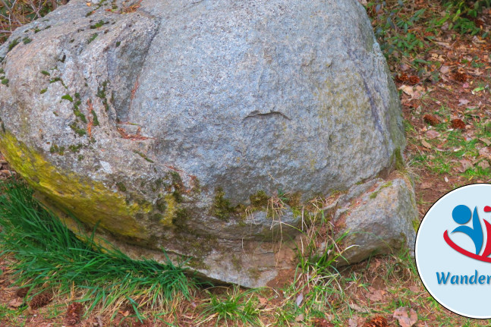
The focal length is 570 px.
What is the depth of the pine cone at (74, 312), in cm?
274.8
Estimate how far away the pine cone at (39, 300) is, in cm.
285.4
